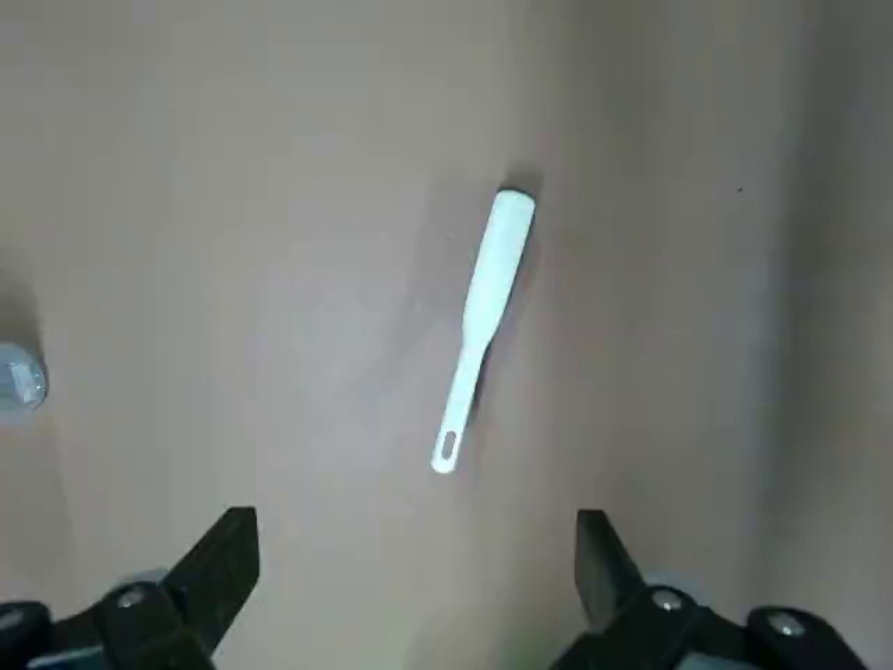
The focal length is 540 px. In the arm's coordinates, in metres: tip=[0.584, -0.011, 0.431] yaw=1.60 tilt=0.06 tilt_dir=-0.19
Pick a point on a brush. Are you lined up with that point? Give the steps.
Brush: pixel (475, 327)
Where the gripper would land: (453, 315)
Gap right in the image ≈ 0.023 m
Gap up in the image ≈ -0.005 m
Image right, in the arm's axes = (cos(yaw), sin(yaw)) = (cos(1.60), sin(1.60)) = (-0.029, 1.000)
Image up, in the arm's axes = (-sin(yaw), cos(yaw)) = (-1.000, -0.029)
Move = gap right · image right + gap up · image up = 0.023 · (-0.029, 1.000) + (-0.005) · (-1.000, -0.029) = (0.004, 0.023) m
Goal = tip + move = (0.584, -0.011) + (0.004, 0.023) = (0.588, 0.012) m
Distance to move = √(0.004² + 0.023²) = 0.023 m
Lined up (within 0.02 m)? 0.023 ≥ 0.02, so no
